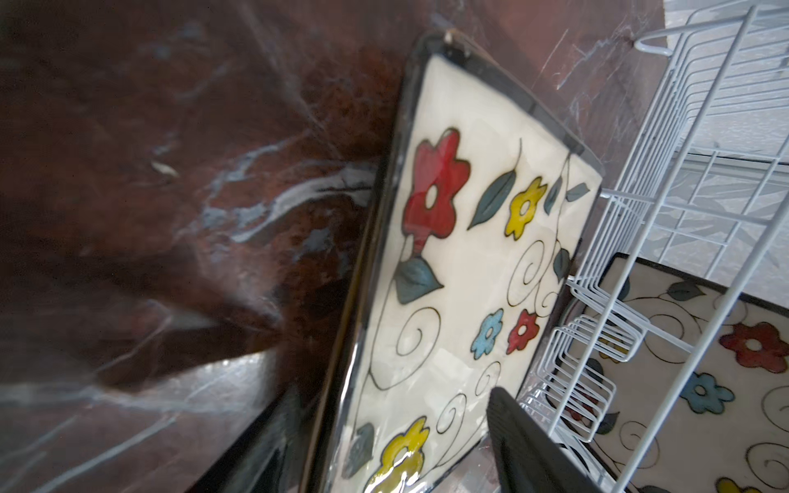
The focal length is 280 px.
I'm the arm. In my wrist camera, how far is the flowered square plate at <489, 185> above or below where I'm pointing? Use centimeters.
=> 5.6 centimetres up.
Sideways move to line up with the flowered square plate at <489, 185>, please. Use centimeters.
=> 4.2 centimetres right.
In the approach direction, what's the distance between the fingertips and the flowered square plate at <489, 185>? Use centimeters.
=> 5.3 centimetres.
